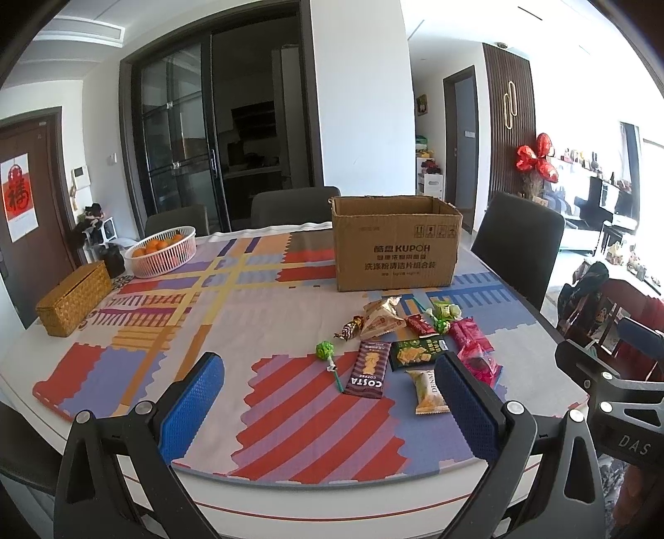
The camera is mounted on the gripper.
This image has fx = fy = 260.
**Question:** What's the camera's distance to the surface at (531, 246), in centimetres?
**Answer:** 66.9 cm.

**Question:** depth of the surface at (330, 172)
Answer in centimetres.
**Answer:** The depth is 149.8 cm.

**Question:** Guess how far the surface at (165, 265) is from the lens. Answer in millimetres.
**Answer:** About 621 mm from the camera.

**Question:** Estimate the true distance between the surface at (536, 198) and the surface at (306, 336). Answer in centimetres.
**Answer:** About 296.9 cm apart.

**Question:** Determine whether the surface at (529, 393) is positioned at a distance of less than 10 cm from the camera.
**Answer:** no

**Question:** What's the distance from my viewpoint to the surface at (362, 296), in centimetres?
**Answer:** Roughly 47.0 cm.

